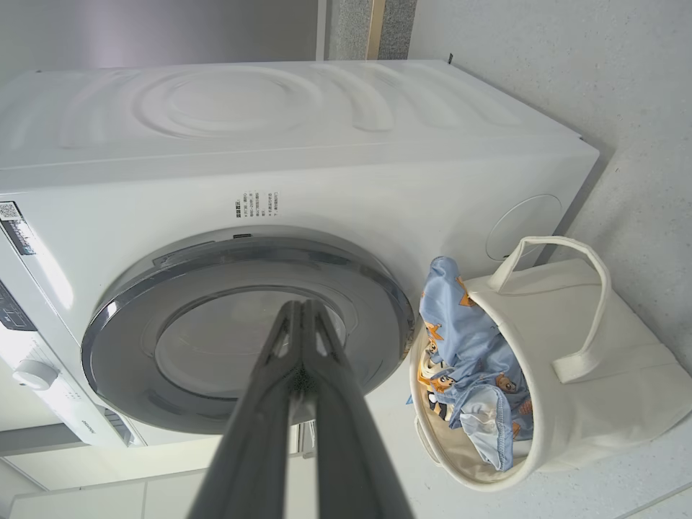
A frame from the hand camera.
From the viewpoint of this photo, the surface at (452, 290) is 18 in away.
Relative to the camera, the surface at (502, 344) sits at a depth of 20 in.
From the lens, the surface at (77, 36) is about 37 in away.
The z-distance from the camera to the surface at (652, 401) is 15 in.
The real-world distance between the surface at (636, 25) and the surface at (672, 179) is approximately 7 in.
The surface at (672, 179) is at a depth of 17 in.
